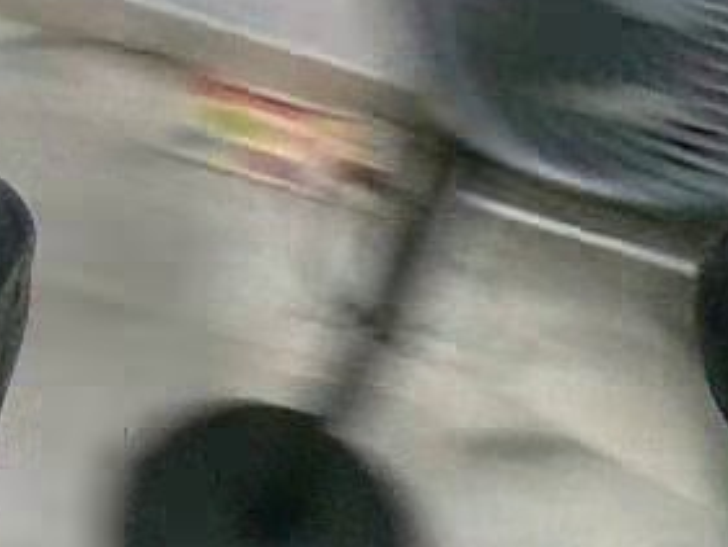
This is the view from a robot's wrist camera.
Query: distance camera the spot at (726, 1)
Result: 0.480 metres.
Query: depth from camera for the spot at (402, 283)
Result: 0.741 metres.
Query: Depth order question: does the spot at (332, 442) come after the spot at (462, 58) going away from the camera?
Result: Yes.
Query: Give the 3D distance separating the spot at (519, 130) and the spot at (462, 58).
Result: 0.046 metres.
